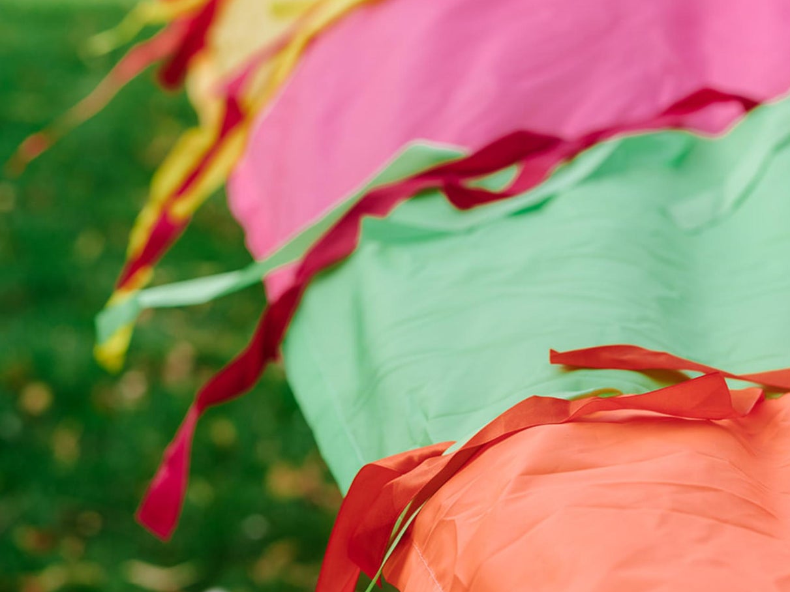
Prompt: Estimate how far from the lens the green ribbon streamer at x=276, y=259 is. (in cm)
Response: 79.4

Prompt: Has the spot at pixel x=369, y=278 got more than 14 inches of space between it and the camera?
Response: Yep.

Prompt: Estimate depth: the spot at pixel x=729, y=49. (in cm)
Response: 89.2

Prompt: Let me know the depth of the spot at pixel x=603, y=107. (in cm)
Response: 84.8

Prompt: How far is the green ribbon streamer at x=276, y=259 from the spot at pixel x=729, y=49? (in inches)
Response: 12.2

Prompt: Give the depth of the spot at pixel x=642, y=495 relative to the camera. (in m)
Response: 0.606

